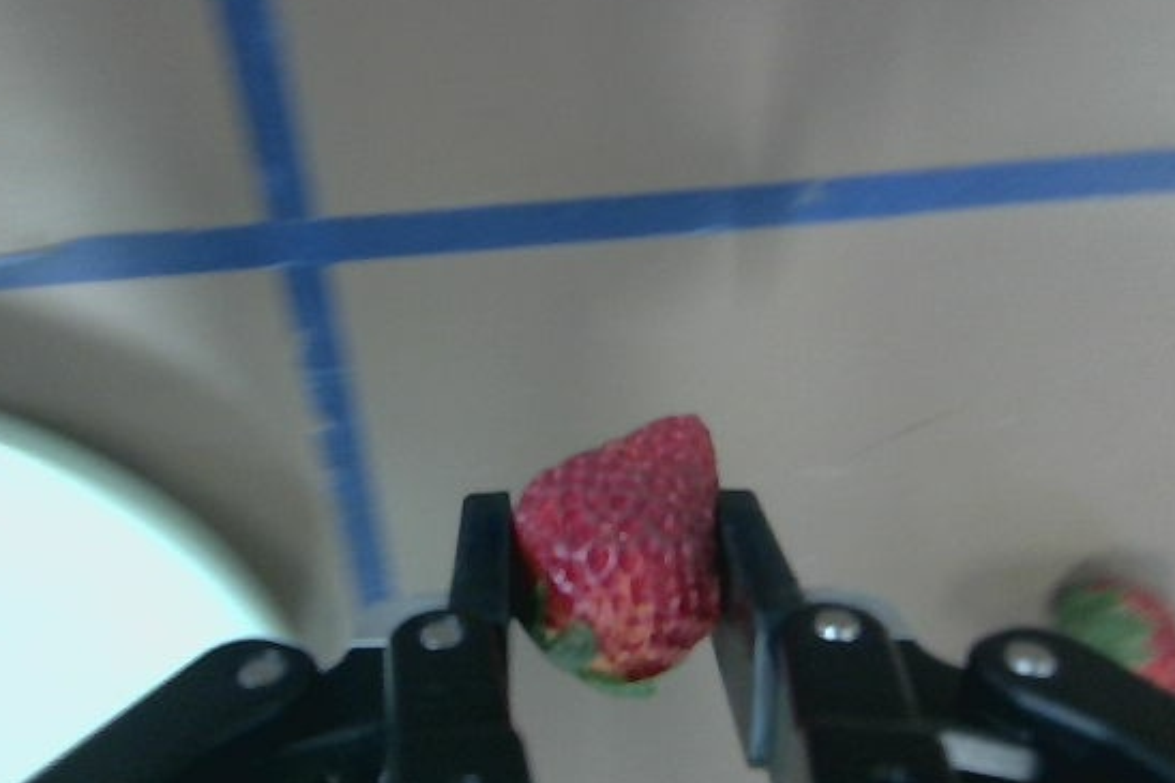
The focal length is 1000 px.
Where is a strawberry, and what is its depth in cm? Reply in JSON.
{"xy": [612, 524], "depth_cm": 12.6}
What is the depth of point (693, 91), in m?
0.181
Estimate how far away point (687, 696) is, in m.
0.272
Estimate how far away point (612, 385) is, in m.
0.214
